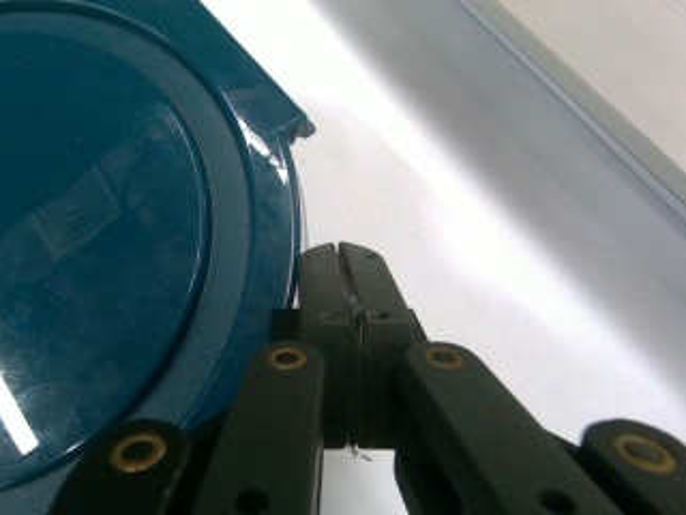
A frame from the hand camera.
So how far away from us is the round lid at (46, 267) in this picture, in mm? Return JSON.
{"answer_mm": 81}
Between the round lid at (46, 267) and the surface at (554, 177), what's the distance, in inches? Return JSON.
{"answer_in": 6.6}
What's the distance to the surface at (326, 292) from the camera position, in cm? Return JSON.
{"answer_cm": 8.9}
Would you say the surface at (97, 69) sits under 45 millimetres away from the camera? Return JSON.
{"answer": false}
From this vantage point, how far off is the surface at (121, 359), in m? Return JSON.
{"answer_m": 0.080}
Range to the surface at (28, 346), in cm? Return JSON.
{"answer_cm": 7.9}
